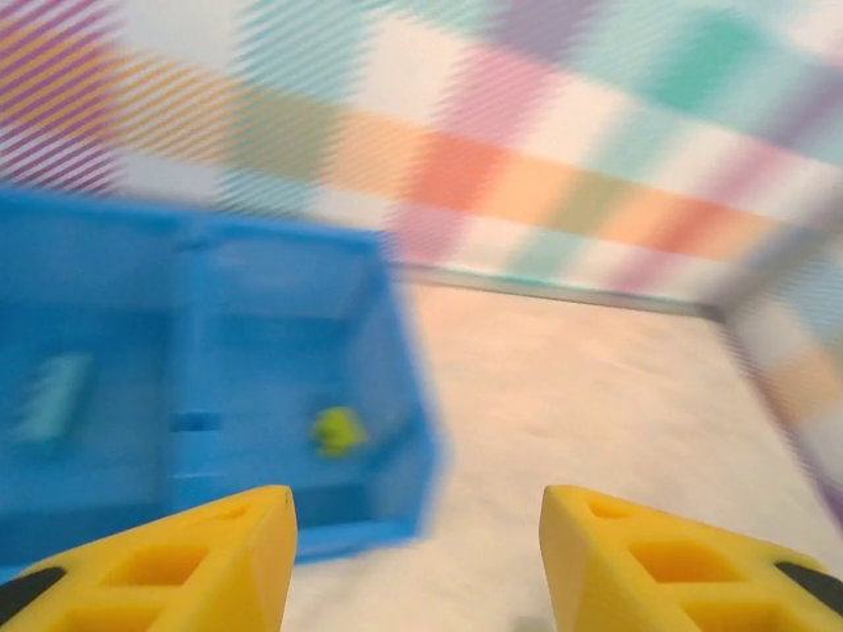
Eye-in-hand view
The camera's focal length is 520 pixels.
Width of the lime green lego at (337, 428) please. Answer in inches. 1.5 inches
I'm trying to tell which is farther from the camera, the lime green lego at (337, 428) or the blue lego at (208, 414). the lime green lego
